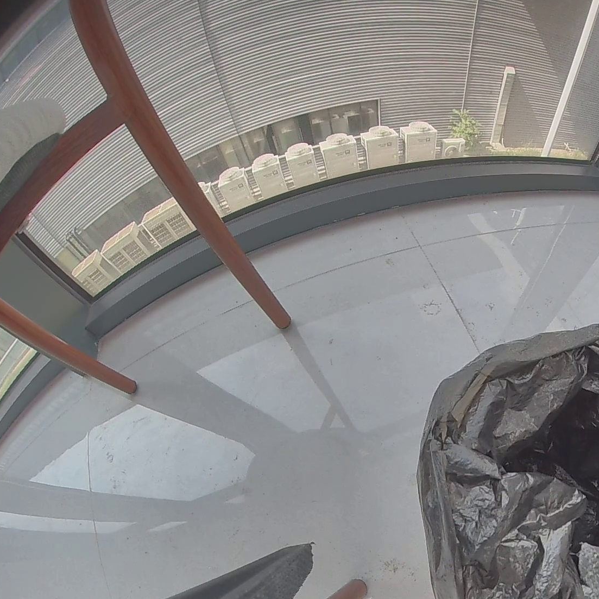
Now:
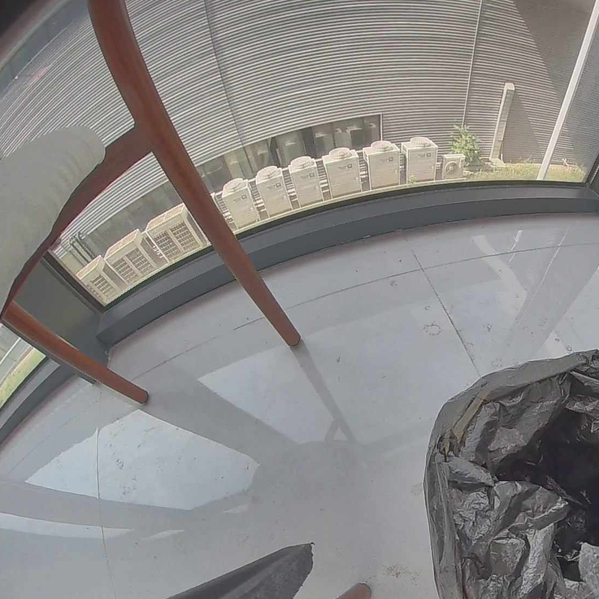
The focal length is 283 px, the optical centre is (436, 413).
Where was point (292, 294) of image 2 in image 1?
[283, 275]
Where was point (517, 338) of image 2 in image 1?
[521, 318]
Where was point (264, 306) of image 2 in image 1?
[252, 288]
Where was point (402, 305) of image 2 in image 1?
[398, 284]
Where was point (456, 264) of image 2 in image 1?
[456, 241]
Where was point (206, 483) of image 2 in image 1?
[195, 475]
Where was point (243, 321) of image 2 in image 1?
[232, 305]
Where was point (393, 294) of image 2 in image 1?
[389, 273]
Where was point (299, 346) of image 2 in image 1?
[289, 328]
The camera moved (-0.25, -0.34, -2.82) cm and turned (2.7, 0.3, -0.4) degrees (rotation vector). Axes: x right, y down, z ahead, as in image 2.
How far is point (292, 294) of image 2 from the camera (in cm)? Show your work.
Match in image 1: (283, 275)
Lens distortion: too large to triangulate
Estimated depth ≈ 51.0 cm
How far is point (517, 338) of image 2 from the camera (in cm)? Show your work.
Match in image 1: (521, 318)
Lens distortion: small
Without the rotation = (521, 318) rotated by (-2.7, -0.3, 0.4) degrees = (519, 333)
Disparity in y = 333 - 338 = -5 px, too small to triangulate
Estimated depth ≈ 50.8 cm
